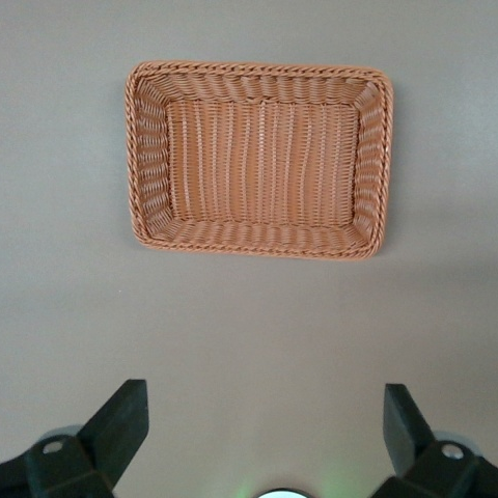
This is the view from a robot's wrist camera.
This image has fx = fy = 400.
Q: Confirm or deny: the empty brown basket is wider than 5.6 in. Write 1 for yes and 0 for no.
A: 1
Q: What's the camera's distance to the empty brown basket (inches)?
A: The camera is 22.9 in from the empty brown basket.
Q: What's the overall length of the empty brown basket (inches)?
A: close to 13.6 in
